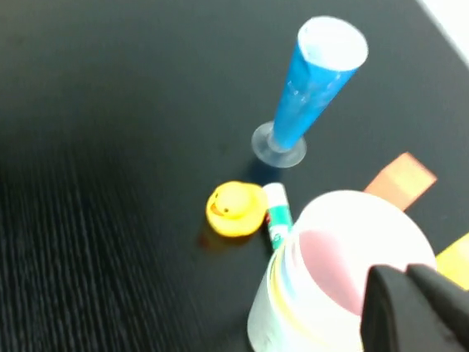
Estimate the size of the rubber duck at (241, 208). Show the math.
True span ≈ 4.9 cm
Endpoints: (205, 208), (266, 208)
Span in pixels = 266 - 205 = 61 px
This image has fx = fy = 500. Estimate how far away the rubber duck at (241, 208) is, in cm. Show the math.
Depth = focal length * true span / span in pixels = 500 * 4.9 / 61 = 40.2 cm
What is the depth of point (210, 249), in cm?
38.8
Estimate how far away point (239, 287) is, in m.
0.374
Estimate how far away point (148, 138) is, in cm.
43.8
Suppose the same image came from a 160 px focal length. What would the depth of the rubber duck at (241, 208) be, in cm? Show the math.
Depth = focal length * true span / span in pixels = 160 * 4.9 / 61 = 12.9 cm
